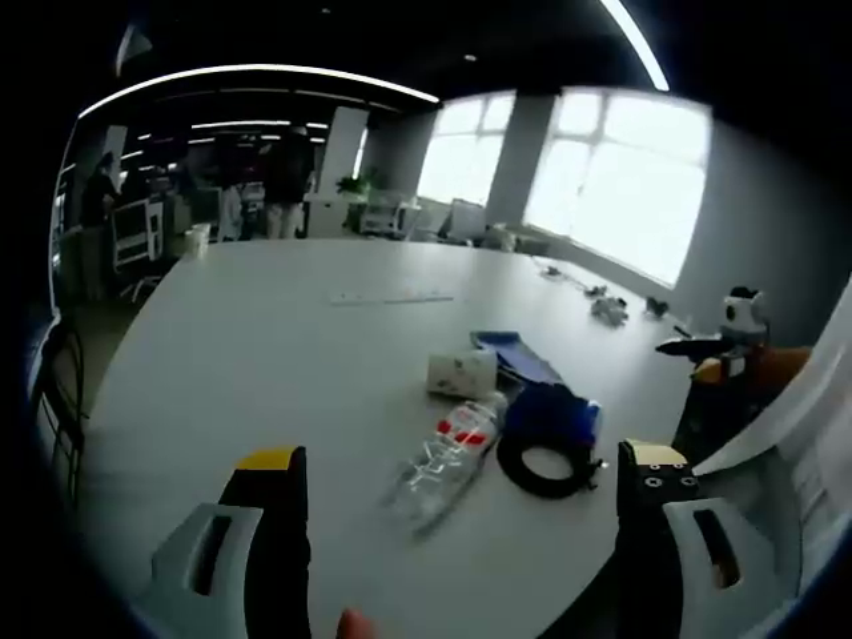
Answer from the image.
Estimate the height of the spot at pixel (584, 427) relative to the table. Its height is 2.6 cm.
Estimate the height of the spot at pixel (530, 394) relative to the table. It's 4.2 cm up.
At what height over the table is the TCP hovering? I'd estimate 14.0 cm.
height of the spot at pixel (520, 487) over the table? It's 0.0 cm up.
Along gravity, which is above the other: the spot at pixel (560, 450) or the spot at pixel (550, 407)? It's the spot at pixel (550, 407).
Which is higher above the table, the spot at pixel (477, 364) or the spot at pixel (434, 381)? It's the spot at pixel (477, 364).
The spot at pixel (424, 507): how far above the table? Its height is 1.9 cm.
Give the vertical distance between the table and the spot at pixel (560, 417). Its height is 3.0 cm.
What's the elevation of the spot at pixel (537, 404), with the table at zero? It's 3.6 cm up.
